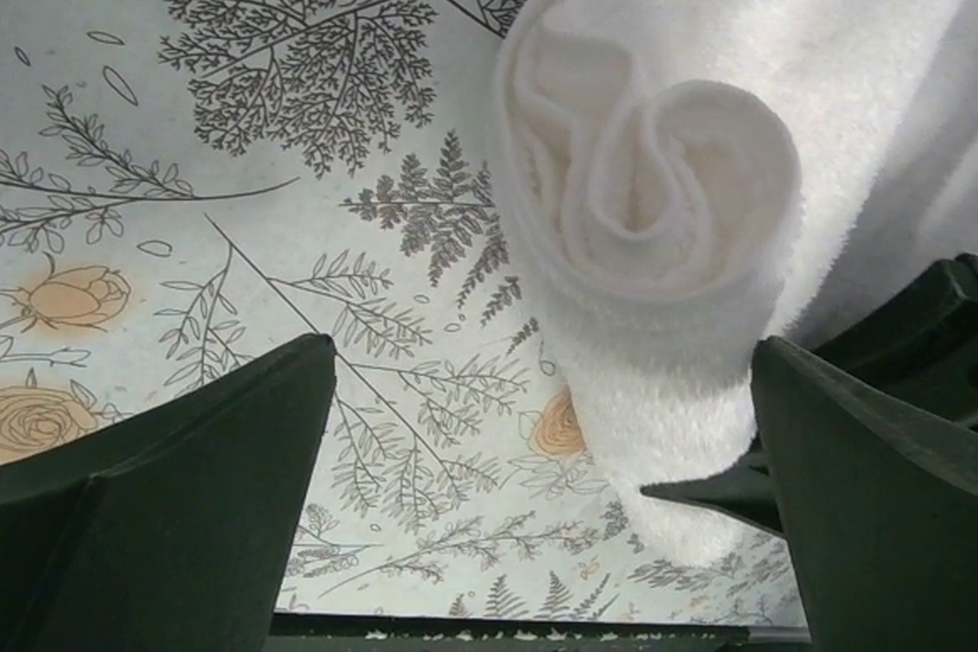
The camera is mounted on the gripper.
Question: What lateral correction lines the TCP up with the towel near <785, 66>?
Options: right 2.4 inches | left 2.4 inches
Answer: right 2.4 inches

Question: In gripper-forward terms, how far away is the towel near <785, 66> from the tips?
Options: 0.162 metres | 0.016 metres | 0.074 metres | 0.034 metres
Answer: 0.074 metres

